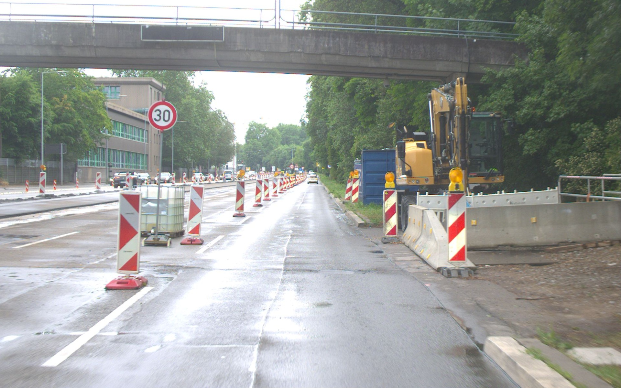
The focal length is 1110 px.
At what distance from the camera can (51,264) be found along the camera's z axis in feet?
57.1

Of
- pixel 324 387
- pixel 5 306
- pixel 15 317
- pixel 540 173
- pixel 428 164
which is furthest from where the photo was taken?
pixel 540 173

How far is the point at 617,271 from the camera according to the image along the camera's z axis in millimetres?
16581

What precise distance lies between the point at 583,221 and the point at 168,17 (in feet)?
53.7

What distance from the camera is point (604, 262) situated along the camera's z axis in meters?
17.9

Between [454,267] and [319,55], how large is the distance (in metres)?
17.4

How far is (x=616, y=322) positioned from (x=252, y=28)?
22929mm

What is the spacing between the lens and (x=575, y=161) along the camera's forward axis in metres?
31.5

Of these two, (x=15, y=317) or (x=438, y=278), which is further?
(x=438, y=278)

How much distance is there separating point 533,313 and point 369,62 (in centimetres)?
2158

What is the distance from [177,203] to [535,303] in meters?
13.4

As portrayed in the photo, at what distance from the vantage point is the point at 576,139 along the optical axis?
31523 millimetres

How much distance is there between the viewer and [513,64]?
33.2 m

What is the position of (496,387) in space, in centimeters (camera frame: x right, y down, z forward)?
(135, 141, 797)

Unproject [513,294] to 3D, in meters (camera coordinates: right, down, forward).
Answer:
(2.62, 1.32, 14.17)

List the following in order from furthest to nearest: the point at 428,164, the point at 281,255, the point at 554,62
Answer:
the point at 554,62, the point at 428,164, the point at 281,255

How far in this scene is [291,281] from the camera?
15519 mm

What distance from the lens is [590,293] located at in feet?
46.1

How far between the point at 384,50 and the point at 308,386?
25.8 metres

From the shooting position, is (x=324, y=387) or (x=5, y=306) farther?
(x=5, y=306)

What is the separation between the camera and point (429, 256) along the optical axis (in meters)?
20.0

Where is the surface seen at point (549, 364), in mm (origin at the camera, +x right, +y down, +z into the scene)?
(1773, 1280, 8163)

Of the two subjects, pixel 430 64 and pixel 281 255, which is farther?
pixel 430 64
